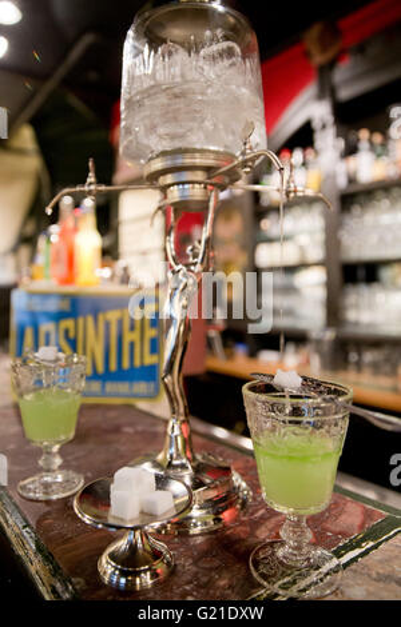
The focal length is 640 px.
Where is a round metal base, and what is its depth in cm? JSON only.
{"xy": [206, 494], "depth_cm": 65.4}
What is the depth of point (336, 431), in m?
0.58
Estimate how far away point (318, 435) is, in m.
0.57
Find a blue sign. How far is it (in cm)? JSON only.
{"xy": [95, 336], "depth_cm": 106.7}
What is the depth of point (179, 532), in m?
0.62
